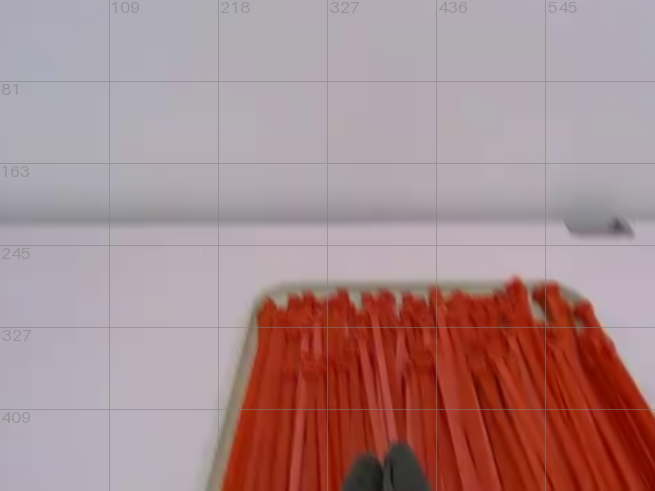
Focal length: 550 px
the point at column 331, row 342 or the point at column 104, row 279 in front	the point at column 331, row 342
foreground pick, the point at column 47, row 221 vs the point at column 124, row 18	the point at column 124, row 18
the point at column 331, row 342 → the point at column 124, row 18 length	34 cm
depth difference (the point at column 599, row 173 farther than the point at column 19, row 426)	21 cm
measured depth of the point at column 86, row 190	59 cm
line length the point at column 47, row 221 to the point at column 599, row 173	58 cm
